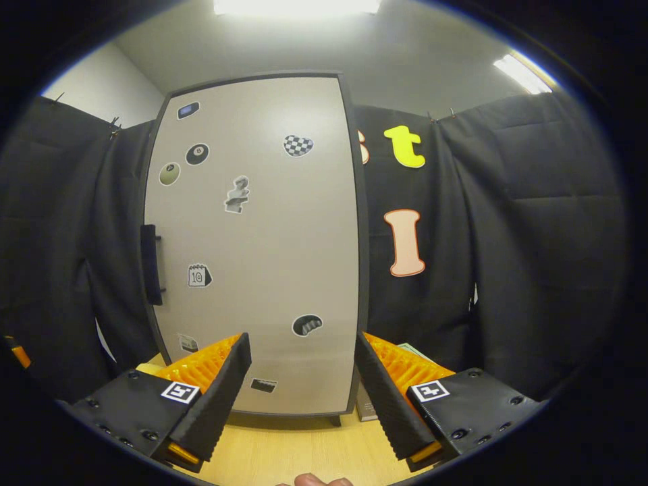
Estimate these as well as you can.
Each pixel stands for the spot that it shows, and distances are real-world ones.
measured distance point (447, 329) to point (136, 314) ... 1452 millimeters
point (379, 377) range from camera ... 91 millimeters
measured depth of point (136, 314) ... 673 millimeters
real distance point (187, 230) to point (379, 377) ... 336 millimeters
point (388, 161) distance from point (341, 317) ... 953 millimeters
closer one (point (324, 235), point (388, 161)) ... point (324, 235)
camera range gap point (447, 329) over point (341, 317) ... 477 millimeters
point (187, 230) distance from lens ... 295 millimeters
